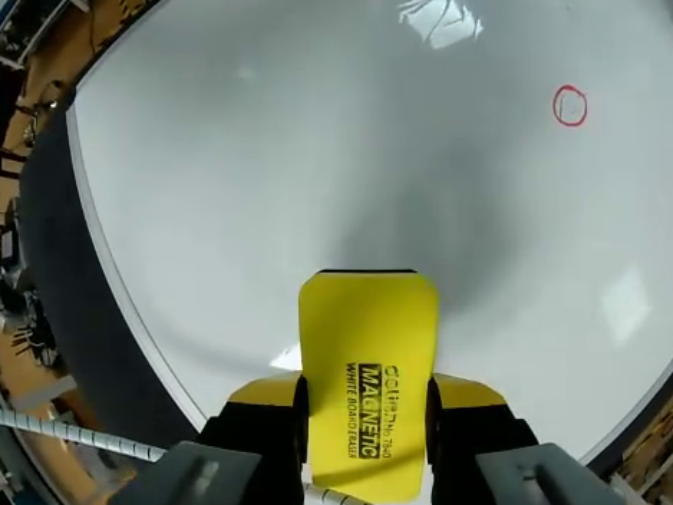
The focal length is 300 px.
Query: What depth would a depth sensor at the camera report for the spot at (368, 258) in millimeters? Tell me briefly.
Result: The depth is 166 mm.
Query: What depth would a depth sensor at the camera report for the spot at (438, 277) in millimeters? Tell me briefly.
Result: The depth is 161 mm.
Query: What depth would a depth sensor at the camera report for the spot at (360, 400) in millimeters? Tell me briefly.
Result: The depth is 91 mm.
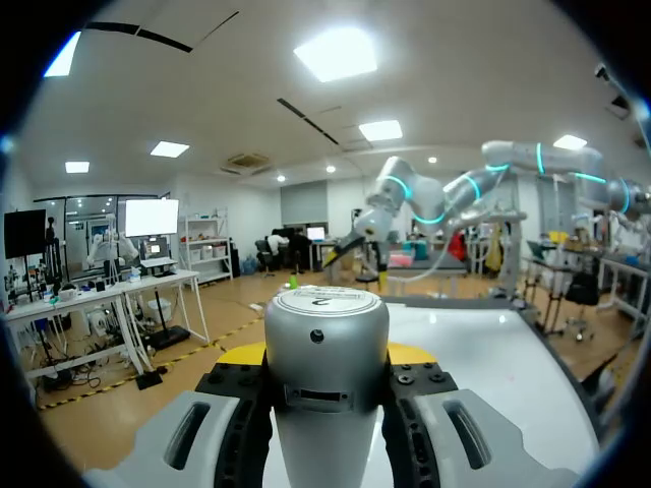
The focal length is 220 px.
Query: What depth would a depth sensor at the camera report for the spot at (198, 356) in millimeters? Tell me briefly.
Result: The depth is 1534 mm.
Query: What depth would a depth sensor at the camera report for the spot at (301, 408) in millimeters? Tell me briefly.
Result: The depth is 68 mm.
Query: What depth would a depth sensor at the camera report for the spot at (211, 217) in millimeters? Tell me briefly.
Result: The depth is 4331 mm.
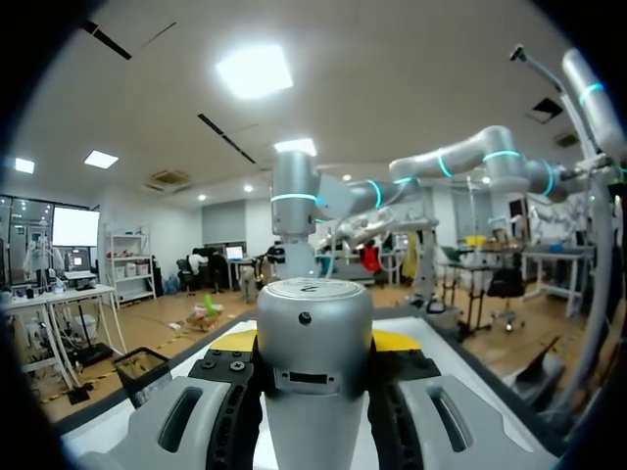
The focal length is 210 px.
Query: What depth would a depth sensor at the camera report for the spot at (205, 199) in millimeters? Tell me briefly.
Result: The depth is 4747 mm.
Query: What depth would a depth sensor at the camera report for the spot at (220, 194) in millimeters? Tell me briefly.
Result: The depth is 4675 mm.
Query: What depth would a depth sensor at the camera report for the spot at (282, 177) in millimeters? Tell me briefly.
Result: The depth is 416 mm.
